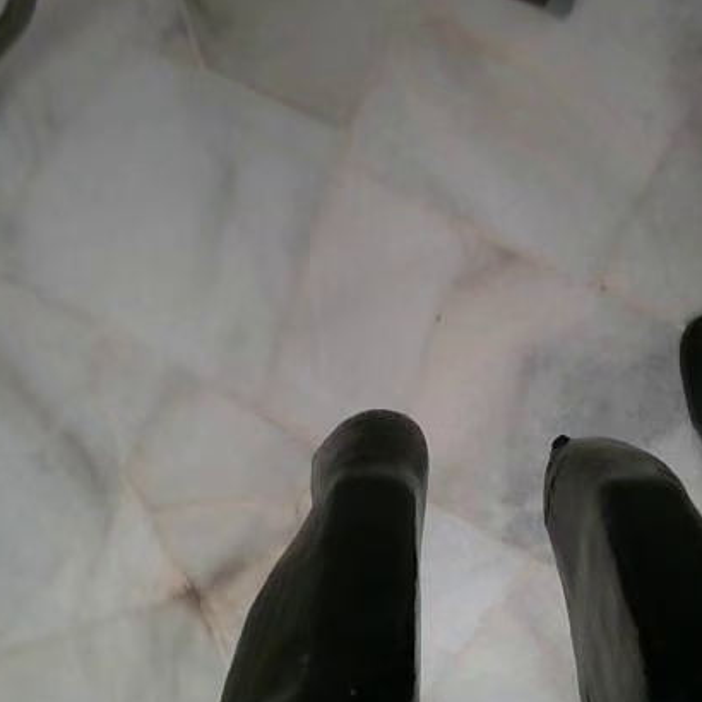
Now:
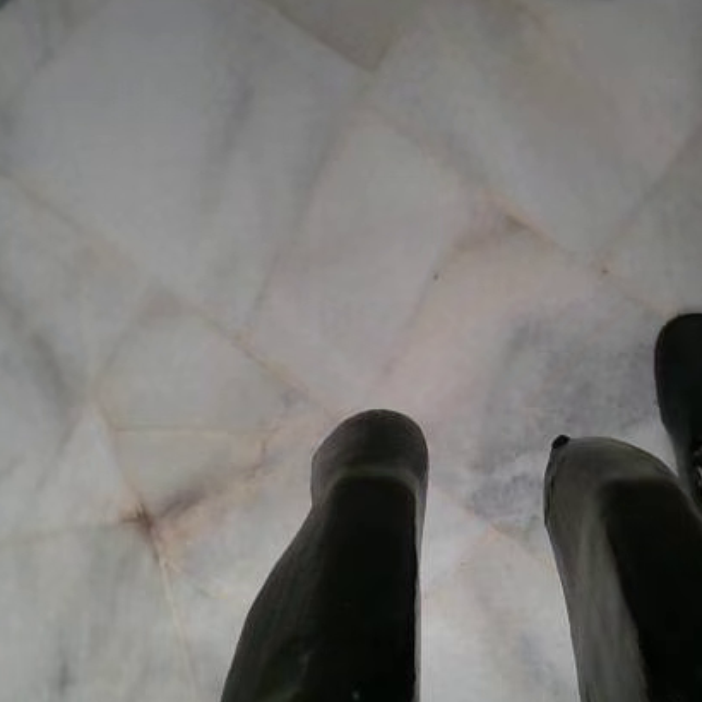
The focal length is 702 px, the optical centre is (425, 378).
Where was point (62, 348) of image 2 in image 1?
[92, 440]
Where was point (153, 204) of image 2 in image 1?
[157, 289]
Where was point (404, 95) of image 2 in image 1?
[381, 147]
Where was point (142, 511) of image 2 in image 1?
[190, 586]
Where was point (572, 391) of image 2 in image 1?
[590, 411]
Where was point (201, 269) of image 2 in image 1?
[211, 345]
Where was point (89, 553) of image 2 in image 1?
[146, 634]
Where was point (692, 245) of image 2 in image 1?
[687, 249]
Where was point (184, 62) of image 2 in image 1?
[166, 150]
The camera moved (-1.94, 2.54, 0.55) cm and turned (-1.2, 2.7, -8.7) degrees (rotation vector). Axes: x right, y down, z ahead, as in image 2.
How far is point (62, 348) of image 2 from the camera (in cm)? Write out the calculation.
Same point in image 1: (92, 440)
Lens distortion: small
Without the rotation = (92, 440) rotated by (1.2, -2.7, 8.7) degrees = (46, 372)
Disparity in y = 372 - 348 = 24 px
Pixels from centre = 372 - 378 = -6 px
Depth = (focal length · move down - pixels from centre · move ahead) / disparity = (702 · 2.54 - (-6) · 0.55) / 24 = (1783.08 - (-3.3)) / 24 = 1786.38 / 24 = 74.4 cm
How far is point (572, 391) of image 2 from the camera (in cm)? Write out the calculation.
Same point in image 1: (590, 411)
Lens distortion: small
Without the rotation = (590, 411) rotated by (1.2, -2.7, 8.7) degrees = (550, 418)
Disparity in y = 418 - 391 = 27 px
Pixels from centre = 418 - 378 = 40 px
Depth = (focal length · move down - pixels from centre · move ahead) / disparity = (702 · 2.54 - 40 · 0.55) / 27 = (1783.08 - 22) / 27 = 1761.08 / 27 = 65.2 cm
